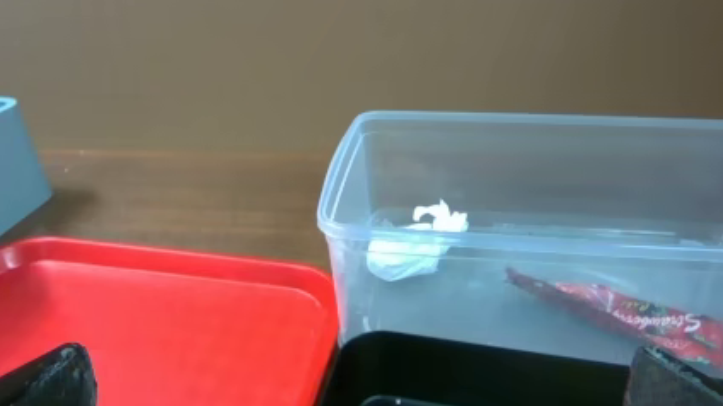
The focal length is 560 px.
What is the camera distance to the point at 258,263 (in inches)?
16.49

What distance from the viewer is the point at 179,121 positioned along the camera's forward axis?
0.644m

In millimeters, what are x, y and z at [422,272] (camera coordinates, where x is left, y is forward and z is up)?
(-32, 300, -37)

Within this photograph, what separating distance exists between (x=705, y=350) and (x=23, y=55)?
70.5 cm

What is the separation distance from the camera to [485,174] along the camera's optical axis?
449mm

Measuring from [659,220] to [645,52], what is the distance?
8.09 inches

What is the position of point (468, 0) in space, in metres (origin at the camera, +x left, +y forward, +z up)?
(-0.108, 0.547, 0.204)

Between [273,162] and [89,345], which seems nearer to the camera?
[89,345]

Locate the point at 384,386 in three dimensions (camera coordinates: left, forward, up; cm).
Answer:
(-1.3, 32.4, -10.5)

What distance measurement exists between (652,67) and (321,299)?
42.2 cm

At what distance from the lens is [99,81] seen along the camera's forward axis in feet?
2.060

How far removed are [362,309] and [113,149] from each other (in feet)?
1.523

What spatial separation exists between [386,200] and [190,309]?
0.581 feet

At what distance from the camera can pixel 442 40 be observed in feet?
1.865

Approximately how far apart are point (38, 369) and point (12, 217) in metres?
0.502

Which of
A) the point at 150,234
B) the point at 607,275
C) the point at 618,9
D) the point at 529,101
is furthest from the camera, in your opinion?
the point at 529,101

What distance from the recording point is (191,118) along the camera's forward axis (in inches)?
25.21

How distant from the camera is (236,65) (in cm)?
60.3

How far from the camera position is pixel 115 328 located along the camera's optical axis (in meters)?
0.381

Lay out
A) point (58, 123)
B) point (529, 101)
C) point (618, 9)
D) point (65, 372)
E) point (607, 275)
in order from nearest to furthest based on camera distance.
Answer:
point (65, 372) → point (607, 275) → point (618, 9) → point (529, 101) → point (58, 123)

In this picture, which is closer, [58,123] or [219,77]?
[219,77]

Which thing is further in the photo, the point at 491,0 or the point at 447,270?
the point at 491,0

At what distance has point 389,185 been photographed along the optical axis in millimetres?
459
